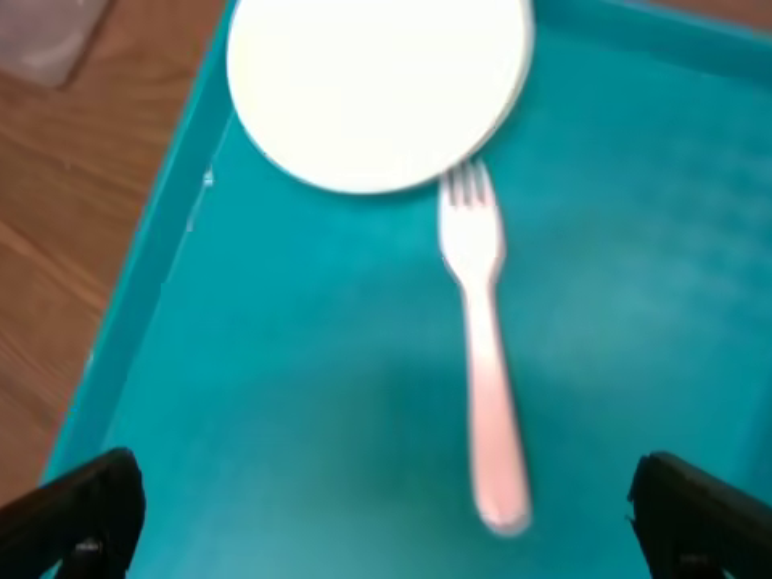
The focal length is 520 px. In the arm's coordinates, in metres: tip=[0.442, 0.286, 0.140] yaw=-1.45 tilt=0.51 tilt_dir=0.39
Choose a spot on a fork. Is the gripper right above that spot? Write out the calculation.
Fork: at (473, 243)
Going straight down, the gripper lands at: (435, 384)
Gap right in the picture ≈ 0.017 m
Gap up in the picture ≈ 0.062 m
Picture right, in the arm's axes = (cos(yaw), sin(yaw)) = (cos(-1.45), sin(-1.45)) = (0.121, -0.993)
Picture up, in the arm's axes = (-sin(yaw), cos(yaw)) = (0.993, 0.121)
Move = gap right × picture right + gap up × picture up = 0.017 × (0.121, -0.993) + 0.062 × (0.993, 0.121) = (0.064, -0.009) m
Target = tip + move = (0.442, 0.286) + (0.064, -0.009) = (0.506, 0.277) m
Length of the move = √(0.064² + (-0.009)²) = 0.065 m
Lined up (within 0.02 m)? 0.065 ≥ 0.02, so no
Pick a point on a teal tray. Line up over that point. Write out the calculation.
Teal tray: at (693, 155)
Going straight down, the gripper lands at: (435, 384)
Gap right in the picture ≈ 0.111 m
Gap up in the picture ≈ 0.100 m
Picture right, in the arm's axes = (cos(yaw), sin(yaw)) = (cos(-1.45), sin(-1.45)) = (0.121, -0.993)
Picture up, in the arm's axes = (-sin(yaw), cos(yaw)) = (0.993, 0.121)
Move = gap right × picture right + gap up × picture up = 0.111 × (0.121, -0.993) + 0.100 × (0.993, 0.121) = (0.113, -0.098) m
Target = tip + move = (0.442, 0.286) + (0.113, -0.098) = (0.555, 0.188) m
Length of the move = √(0.113² + (-0.098)²) = 0.150 m
Lined up before moving (within 0.02 m)? 0.150 ≥ 0.02, so no
